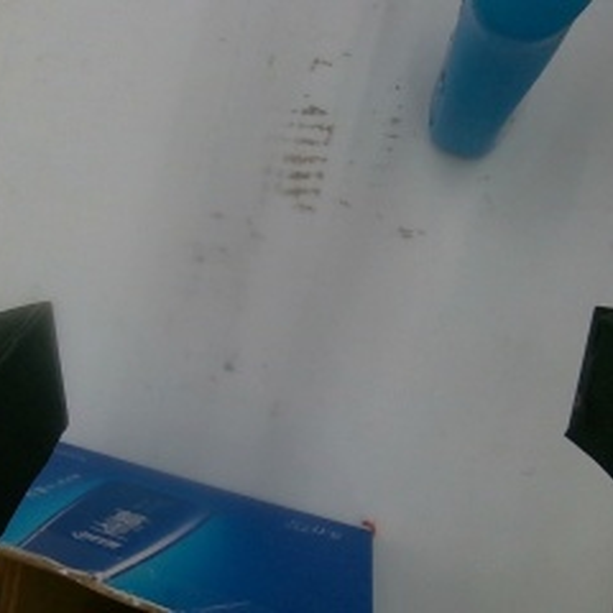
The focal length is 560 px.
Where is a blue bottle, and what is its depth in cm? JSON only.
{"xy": [494, 77], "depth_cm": 24.7}
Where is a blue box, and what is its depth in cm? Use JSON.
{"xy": [185, 542], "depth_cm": 26.8}
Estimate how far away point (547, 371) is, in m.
0.33
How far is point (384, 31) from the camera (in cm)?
36.5
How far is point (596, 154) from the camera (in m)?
0.34
